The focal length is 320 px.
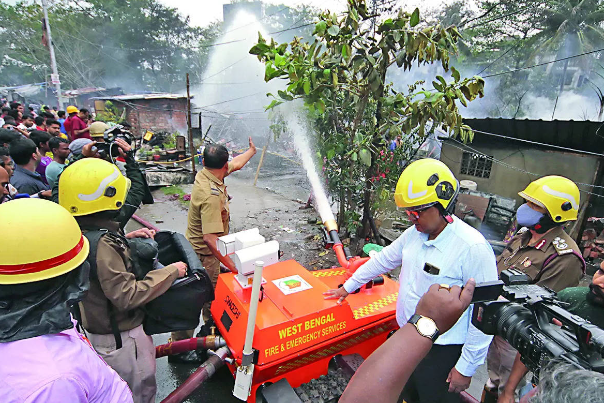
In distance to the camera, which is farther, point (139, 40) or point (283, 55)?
point (139, 40)

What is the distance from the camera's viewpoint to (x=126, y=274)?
6.83ft

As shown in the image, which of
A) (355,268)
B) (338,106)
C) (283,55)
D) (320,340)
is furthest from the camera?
(338,106)

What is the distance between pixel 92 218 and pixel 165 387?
2257mm

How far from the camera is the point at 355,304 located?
10.4 ft

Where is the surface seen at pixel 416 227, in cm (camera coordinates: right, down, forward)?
(83, 19, 235)

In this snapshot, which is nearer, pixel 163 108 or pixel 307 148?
pixel 307 148

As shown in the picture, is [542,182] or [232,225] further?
[232,225]

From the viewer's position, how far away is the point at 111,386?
1.35m

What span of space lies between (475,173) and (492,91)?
14.5 metres

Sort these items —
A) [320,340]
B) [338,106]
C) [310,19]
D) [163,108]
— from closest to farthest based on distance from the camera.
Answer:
[320,340] < [338,106] < [163,108] < [310,19]

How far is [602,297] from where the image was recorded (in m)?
1.82

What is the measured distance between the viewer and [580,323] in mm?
1312

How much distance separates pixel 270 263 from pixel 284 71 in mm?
3063

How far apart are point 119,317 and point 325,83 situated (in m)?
4.21

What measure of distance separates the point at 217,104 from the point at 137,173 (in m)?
29.6

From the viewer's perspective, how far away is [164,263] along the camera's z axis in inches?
114

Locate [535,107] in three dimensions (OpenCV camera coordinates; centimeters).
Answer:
(1501, -604, 2089)

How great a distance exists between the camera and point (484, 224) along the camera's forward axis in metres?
8.87

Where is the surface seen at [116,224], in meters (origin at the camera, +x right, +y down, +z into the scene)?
(-1.36, 0.17, 2.28)

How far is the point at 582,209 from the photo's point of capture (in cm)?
817

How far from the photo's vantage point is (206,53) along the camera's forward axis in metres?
42.0

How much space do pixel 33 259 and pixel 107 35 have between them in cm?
5113
